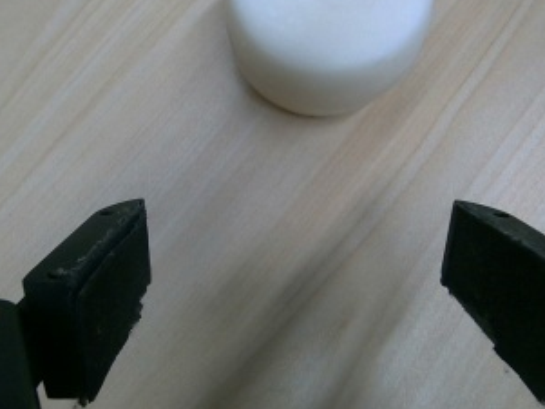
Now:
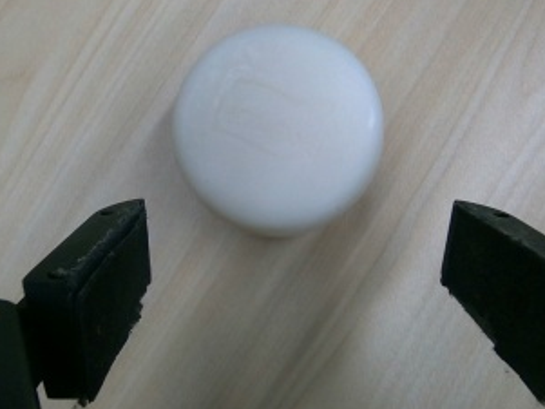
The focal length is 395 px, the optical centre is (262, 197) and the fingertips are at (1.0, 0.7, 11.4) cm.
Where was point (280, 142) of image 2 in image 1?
out of view
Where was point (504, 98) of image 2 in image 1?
[542, 22]
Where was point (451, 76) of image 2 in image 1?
out of view
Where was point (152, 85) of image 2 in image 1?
out of view
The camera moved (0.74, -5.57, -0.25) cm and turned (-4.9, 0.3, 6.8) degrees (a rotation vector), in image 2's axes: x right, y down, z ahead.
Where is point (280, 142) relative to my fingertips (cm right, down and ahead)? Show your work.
In image 1: out of view, so can't triangulate
Depth ≈ 11.2 cm
Right of the camera = (x - centre x) × depth / focal length = (280 - 262) × 11.2 / 395 = 0.5 cm
Down from the camera = (y - centre y) × depth / focal length = (142 - 197) × 11.2 / 395 = -1.6 cm
From the fingertips = (right, down, depth) - fingertips = (0.5, -1.6, 11.2) - (1.0, 0.7, 11.4) = (-0.5, -2.3, -0.2) cm
Is that point where the fingertips would close? no
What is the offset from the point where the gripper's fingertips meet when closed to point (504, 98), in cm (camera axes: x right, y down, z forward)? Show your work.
In image 1: (542, 22)
Lens distortion: small
Without the rotation = (542, 22) rotated by (4.9, -0.3, -6.8) degrees = (526, -53)
Parallax in y = -53 - 98 = -151 px
Pixels from centre = -53 - 197 = -250 px
Depth = (focal length × move down - pixels from centre × move ahead) / parallax = (395 × (-5.57) - (-250) × (-0.25)) / (-151) = (-2200.15 - 62.5) / (-151) = -2262.65 / (-151) = 15.0 cm
Right of the camera = (x - centre x) × depth / focal length = (504 - 262) × 15.0 / 395 = 9.2 cm
Down from the camera = (y - centre y) × depth / focal length = (98 - 197) × 15.0 / 395 = -3.8 cm
From the fingertips = (right, down, depth) - fingertips = (9.2, -3.8, 15.0) - (1.0, 0.7, 11.4) = (8.2, -4.5, 3.6) cm
Is that point where the fingertips would close? no
